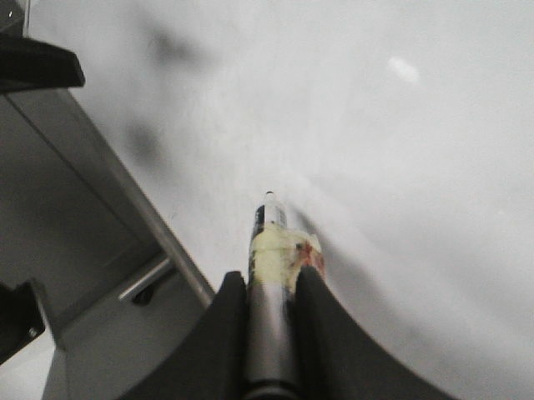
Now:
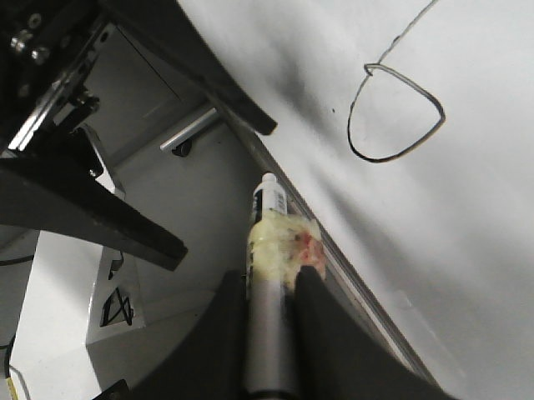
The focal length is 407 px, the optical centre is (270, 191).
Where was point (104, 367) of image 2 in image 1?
out of view
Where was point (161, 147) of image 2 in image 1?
[119, 298]
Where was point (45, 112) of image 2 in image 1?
out of view
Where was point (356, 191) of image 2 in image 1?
hidden
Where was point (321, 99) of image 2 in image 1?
hidden
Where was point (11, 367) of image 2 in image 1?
out of view
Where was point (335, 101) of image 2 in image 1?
hidden
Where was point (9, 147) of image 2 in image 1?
out of view
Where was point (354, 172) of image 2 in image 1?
hidden
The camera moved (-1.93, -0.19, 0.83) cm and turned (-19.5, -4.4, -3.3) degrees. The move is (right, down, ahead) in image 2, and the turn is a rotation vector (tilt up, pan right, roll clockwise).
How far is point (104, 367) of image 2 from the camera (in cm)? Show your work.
In image 1: out of view, so can't triangulate
Depth ≈ 54.5 cm
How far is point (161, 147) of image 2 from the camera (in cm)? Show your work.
In image 1: (119, 298)
Lens distortion: small
With the camera's turn undone = (119, 298) rotated by (19.5, 4.4, 3.3) degrees = (156, 149)
Parallax in x = 156 - 161 = -5 px, too small to triangulate
Depth ≈ 156.9 cm
